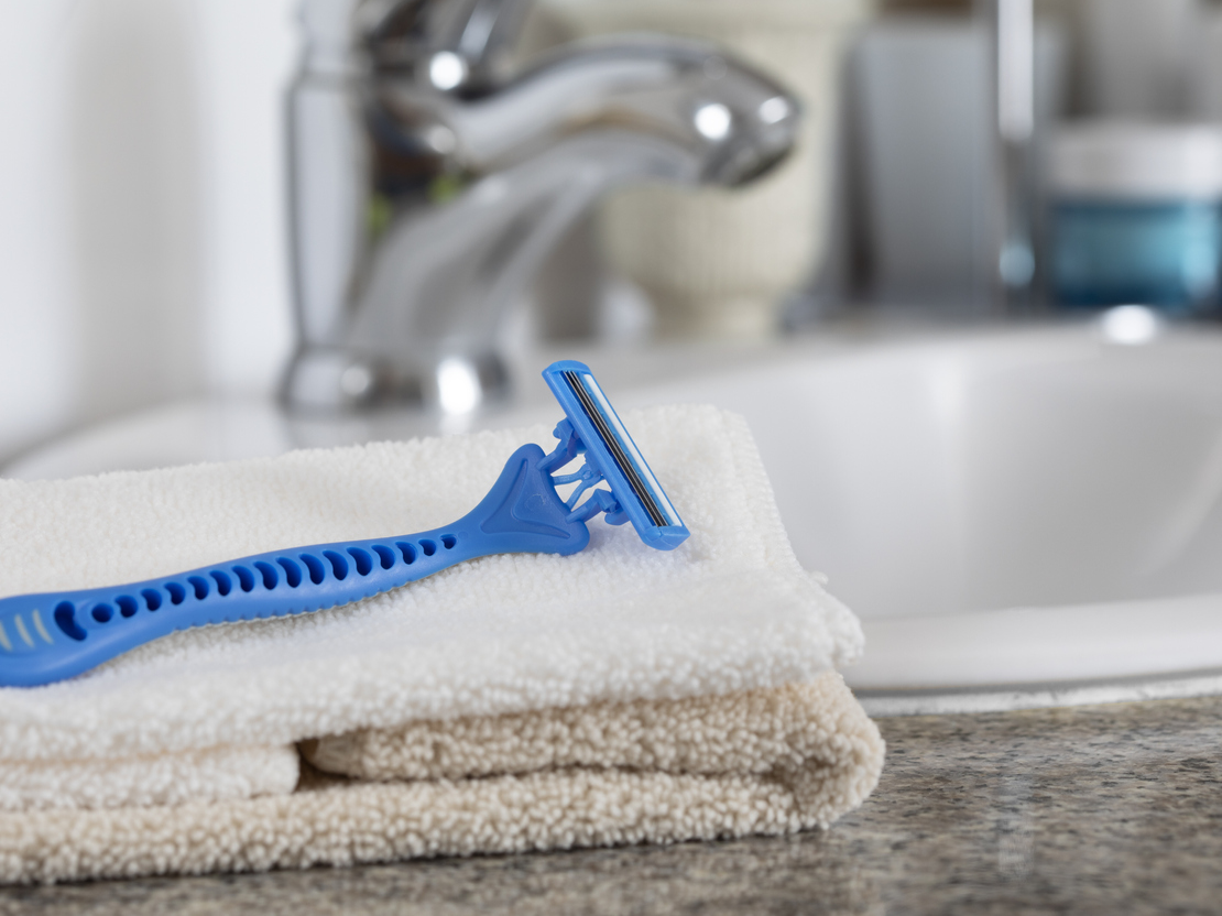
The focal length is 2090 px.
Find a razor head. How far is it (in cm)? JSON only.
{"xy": [612, 457], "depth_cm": 34.1}
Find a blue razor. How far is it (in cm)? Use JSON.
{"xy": [339, 565], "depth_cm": 33.1}
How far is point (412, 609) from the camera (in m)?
0.332
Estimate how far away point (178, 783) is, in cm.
30.7
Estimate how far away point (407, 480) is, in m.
0.371
